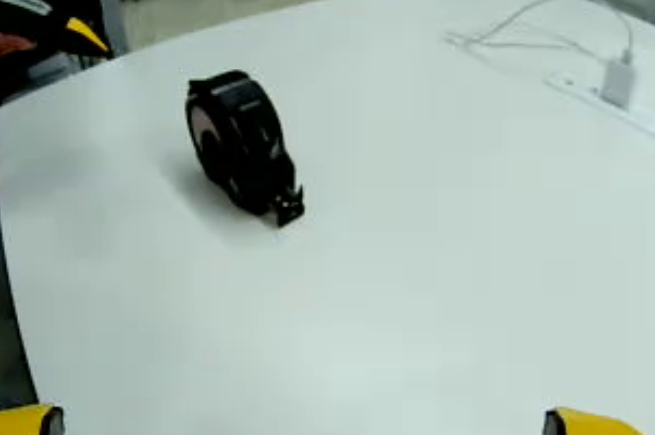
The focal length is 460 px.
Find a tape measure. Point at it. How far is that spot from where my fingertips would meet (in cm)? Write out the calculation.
Where the fingertips would meet: pixel (317, 395), depth ≈ 12.5 cm
Tape measure: pixel (233, 120), depth ≈ 29.8 cm
Ahead = object depth - fingertip depth = 29.8 - 12.5 = 17.3 cm
Right of the fingertips ≈ -5.0 cm
Down from the fingertips ≈ -10.4 cm
Total distance = √(ahead² + right² + down²) = √(17.3² + (-5.0)² + (-10.4)²) = 20.8 cm
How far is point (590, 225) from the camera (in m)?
0.28
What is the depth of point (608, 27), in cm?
61.8
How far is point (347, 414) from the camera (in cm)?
19.8
